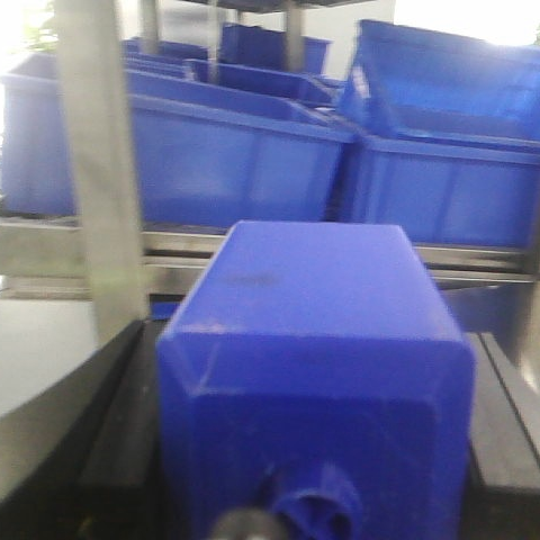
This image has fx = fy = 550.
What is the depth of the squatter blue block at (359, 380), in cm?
7.4
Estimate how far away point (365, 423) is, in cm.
7.2
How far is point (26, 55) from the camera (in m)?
0.802
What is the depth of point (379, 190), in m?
0.781
